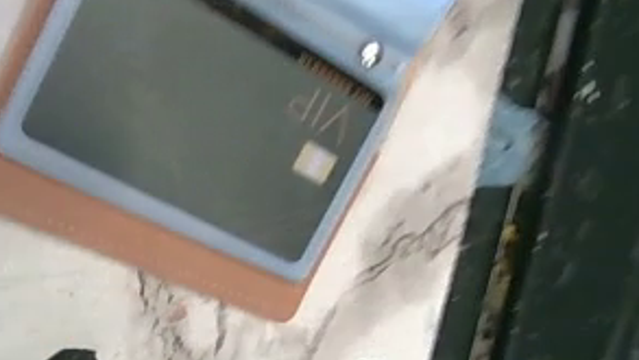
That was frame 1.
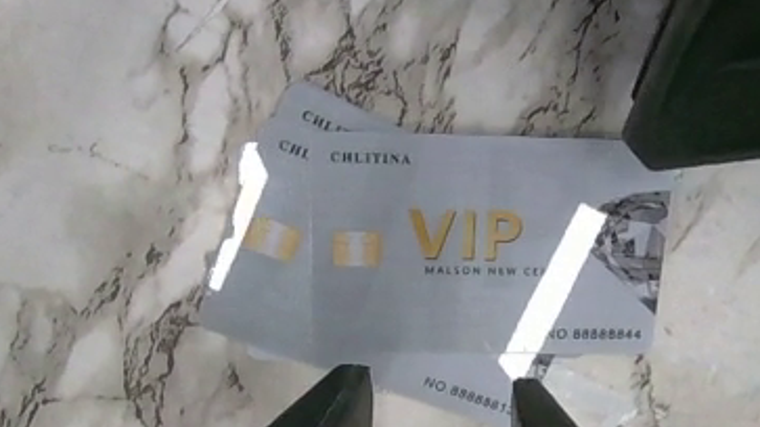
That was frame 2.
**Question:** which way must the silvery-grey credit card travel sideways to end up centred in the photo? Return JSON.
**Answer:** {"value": "left"}

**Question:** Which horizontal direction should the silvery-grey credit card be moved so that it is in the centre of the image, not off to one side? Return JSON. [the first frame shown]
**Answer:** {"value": "right"}

